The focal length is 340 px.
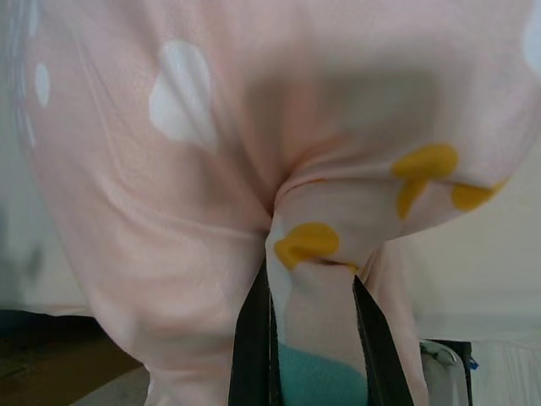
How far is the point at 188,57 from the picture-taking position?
0.08 metres

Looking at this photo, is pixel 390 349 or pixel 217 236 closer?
pixel 390 349

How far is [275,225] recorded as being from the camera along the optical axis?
76mm

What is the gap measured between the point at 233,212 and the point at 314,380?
0.151 ft

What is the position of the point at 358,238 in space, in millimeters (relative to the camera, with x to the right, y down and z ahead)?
(19, 9, 71)

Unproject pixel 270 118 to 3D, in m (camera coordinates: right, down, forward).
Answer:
(0.000, -0.019, 0.081)

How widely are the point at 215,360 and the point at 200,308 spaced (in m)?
0.02

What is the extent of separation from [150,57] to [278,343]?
0.07 m

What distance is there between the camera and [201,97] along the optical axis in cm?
8.1

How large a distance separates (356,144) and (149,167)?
56 mm

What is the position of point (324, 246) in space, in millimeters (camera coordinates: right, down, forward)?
(11, 10, 69)

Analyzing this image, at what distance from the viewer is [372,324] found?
2.73 inches

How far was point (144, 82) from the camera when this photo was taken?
0.274 ft

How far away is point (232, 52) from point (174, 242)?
0.06m

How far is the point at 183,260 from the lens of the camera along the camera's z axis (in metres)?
0.10

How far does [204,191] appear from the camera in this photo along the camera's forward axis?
0.305 feet

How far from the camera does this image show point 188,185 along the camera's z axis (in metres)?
0.09

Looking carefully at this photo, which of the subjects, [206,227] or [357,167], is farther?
[206,227]

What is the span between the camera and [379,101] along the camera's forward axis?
0.07 metres

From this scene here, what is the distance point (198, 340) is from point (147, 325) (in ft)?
0.06

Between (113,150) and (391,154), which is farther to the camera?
(113,150)
